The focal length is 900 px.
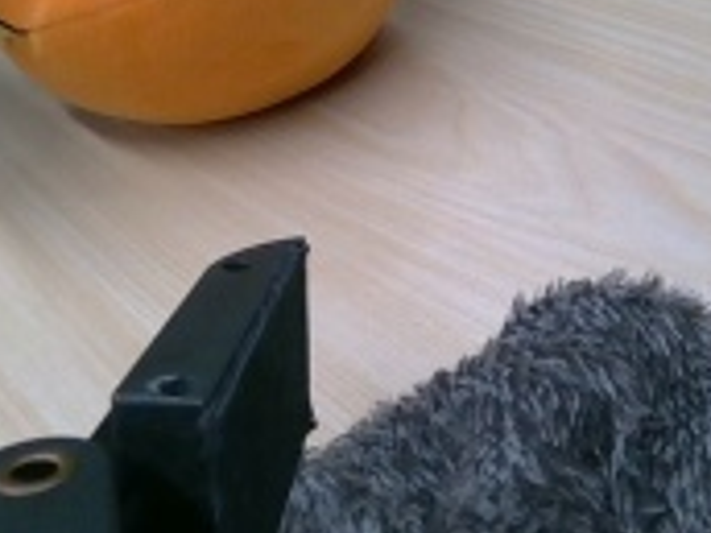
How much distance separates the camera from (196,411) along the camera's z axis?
0.071 meters

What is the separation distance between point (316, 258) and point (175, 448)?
0.167 metres

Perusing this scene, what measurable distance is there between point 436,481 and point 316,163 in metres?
0.148

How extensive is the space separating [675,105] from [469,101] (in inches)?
2.39

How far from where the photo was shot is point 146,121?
0.280m

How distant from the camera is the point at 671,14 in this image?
26.9 centimetres

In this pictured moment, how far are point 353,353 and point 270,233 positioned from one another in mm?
54

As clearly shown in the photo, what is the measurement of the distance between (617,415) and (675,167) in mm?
109

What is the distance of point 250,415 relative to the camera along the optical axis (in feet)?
0.263

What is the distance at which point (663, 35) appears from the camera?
0.860 ft

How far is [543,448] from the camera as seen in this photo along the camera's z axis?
0.131 metres

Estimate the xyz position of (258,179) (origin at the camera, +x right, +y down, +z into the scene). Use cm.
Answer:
(-2.8, -2.6, 26.9)

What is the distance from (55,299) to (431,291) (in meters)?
0.108

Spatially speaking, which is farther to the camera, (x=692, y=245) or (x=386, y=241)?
(x=386, y=241)

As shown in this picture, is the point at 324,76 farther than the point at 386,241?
Yes

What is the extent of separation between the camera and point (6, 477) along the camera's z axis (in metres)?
0.069

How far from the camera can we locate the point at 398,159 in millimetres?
257

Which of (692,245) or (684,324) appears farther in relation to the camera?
(692,245)

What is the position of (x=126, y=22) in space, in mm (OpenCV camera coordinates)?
(-60, -65, 244)

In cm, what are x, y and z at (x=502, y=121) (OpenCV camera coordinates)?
(4.3, -4.2, 25.5)

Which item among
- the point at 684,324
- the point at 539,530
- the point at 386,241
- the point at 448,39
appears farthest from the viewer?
the point at 448,39

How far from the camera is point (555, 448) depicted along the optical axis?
0.131m

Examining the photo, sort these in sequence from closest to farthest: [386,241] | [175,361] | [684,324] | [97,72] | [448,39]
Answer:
[175,361], [684,324], [386,241], [97,72], [448,39]
